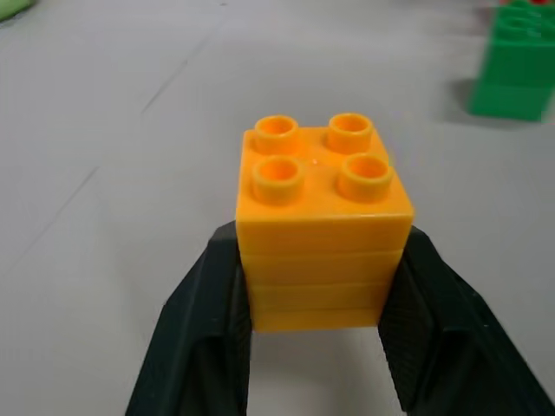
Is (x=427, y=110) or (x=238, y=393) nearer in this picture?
(x=238, y=393)

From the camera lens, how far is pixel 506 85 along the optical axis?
0.560 ft

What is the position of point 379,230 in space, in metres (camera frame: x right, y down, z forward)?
(0.019, 0.004, 0.064)

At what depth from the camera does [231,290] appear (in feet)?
0.203

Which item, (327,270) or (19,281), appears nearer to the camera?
(327,270)

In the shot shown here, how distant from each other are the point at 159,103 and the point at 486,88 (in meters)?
0.202

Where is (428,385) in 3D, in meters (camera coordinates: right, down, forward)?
(0.028, 0.033, 0.063)

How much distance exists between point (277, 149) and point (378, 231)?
2.9 cm

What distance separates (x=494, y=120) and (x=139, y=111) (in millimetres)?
220

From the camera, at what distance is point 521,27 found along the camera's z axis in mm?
167

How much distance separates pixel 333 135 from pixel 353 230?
0.026 m

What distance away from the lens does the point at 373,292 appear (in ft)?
0.245

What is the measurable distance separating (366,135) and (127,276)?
0.404 feet

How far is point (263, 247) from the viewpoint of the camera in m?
0.067

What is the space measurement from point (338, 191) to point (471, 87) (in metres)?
0.172

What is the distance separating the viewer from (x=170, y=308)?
0.062 metres

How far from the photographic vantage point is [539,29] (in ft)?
0.534

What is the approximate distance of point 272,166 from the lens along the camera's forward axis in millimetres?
71

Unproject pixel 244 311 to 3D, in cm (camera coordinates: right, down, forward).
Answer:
(-0.7, 2.1, 6.9)

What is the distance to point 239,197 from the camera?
2.70 inches

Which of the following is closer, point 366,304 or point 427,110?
point 366,304
